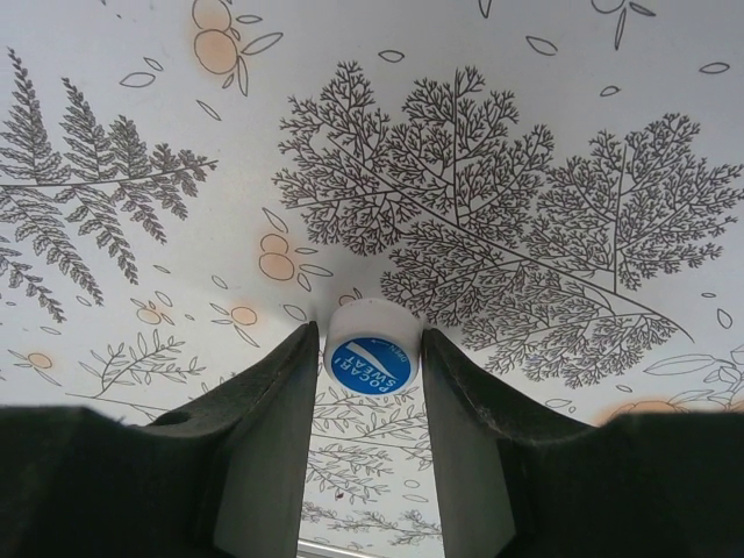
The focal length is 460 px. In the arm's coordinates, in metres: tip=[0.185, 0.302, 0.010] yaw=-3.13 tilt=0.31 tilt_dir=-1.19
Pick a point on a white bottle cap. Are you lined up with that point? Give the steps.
White bottle cap: at (373, 342)
Where the gripper would land: (368, 335)
Gap right in the image ≈ 0.003 m
Gap up in the image ≈ 0.008 m
Image right, in the arm's axes = (cos(yaw), sin(yaw)) = (cos(-3.13), sin(-3.13)) = (-1.000, -0.012)
Image up, in the arm's axes = (-sin(yaw), cos(yaw)) = (0.012, -1.000)
Move = gap right × image right + gap up × image up = 0.003 × (-1.000, -0.012) + 0.008 × (0.012, -1.000) = (-0.003, -0.008) m
New position = tip + move = (0.185, 0.302) + (-0.003, -0.008) = (0.182, 0.294) m
Distance to move = √((-0.003)² + (-0.008)²) = 0.009 m
Lined up (within 0.02 m)? 0.009 < 0.02, so yes
